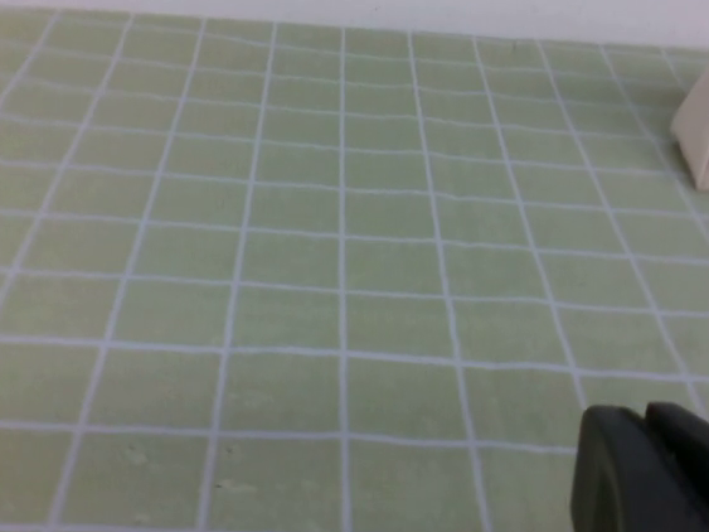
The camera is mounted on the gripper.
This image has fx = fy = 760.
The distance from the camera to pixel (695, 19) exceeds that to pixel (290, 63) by 0.080 m.
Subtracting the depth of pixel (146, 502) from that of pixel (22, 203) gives 0.112 m.
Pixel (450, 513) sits 0.269 m from the camera.
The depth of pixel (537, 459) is 0.290 m.
